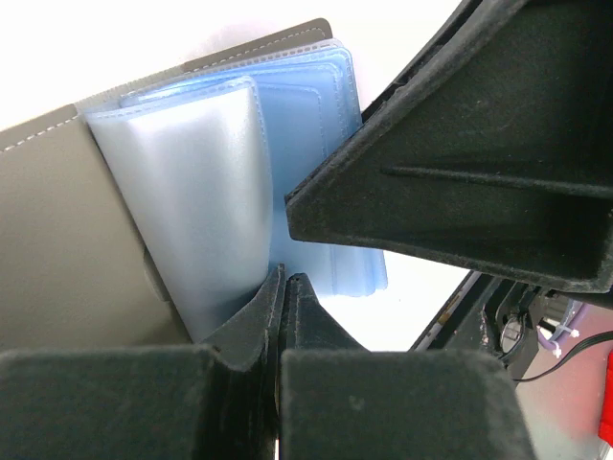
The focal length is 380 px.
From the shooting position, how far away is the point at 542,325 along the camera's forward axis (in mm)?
354

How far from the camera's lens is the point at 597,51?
69 mm

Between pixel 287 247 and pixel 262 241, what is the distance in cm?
1.5

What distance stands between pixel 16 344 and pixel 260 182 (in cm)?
8.6

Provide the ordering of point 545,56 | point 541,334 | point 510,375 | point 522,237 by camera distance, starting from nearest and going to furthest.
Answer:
1. point 545,56
2. point 522,237
3. point 510,375
4. point 541,334

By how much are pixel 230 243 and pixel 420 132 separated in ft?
0.216

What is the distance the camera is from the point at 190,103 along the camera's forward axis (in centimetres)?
9.6

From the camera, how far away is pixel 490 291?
288mm

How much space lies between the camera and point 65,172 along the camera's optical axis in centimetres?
10.9

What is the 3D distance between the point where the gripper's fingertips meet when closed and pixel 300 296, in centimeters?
3.6

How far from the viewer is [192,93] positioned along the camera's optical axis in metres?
0.099

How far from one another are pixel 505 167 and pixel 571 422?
54.1 centimetres

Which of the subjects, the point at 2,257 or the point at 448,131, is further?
the point at 2,257

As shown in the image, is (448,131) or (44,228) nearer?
(448,131)

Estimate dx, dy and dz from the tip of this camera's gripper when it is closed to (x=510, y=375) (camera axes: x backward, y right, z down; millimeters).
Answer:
(-177, 184, 105)

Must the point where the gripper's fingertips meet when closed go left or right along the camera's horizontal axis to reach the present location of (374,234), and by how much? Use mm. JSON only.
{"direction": "right", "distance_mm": 25}

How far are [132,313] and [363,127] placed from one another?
0.097 m

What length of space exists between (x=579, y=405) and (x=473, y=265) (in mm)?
538

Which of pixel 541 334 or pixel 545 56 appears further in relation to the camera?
pixel 541 334

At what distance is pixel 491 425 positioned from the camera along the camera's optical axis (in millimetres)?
30

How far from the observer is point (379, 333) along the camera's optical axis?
0.688 feet

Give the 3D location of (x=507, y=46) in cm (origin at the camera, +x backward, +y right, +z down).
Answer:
(-7.1, 3.8, -3.6)

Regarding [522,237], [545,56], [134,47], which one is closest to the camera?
[545,56]

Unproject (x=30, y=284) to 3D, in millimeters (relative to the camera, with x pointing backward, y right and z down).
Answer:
(-108, -81, 14)

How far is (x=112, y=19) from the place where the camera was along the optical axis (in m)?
0.110

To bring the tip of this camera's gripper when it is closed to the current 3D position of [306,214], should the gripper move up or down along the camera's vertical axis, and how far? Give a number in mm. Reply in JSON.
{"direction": "up", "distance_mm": 25}

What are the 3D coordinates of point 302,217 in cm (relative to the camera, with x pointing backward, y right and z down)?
(-10.9, -0.2, -0.5)
